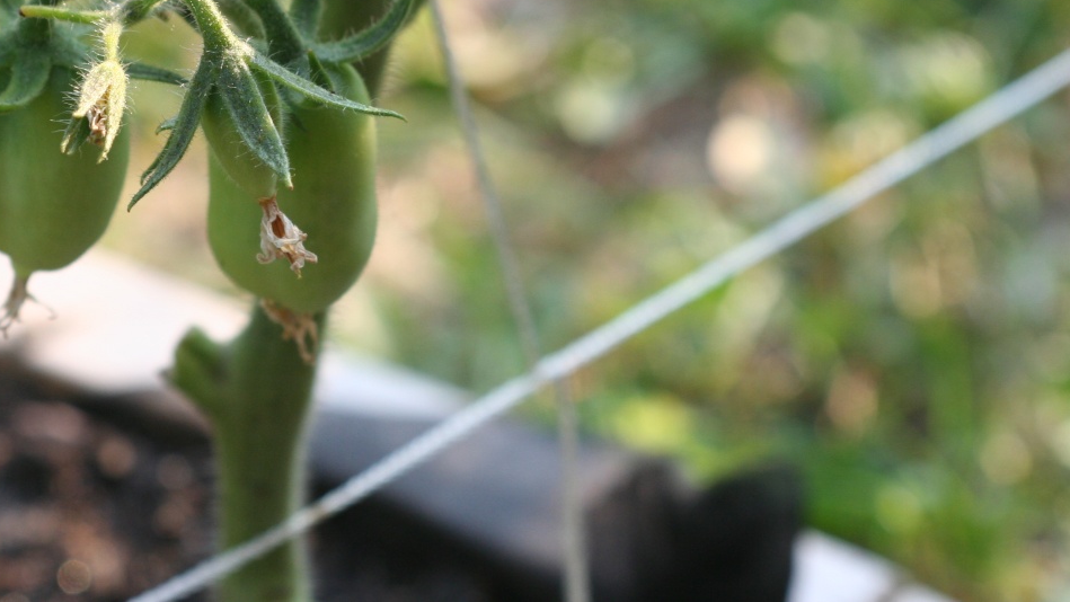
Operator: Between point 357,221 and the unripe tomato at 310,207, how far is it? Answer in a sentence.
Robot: That's roughly 0.9 centimetres.
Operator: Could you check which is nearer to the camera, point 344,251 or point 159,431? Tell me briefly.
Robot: Point 344,251, it seems.
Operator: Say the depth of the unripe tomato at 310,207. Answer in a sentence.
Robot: The depth is 31.0 centimetres.
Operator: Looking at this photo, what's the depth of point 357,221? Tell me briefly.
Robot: Approximately 31.4 centimetres.
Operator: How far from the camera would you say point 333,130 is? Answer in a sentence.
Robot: Its depth is about 30.6 centimetres.
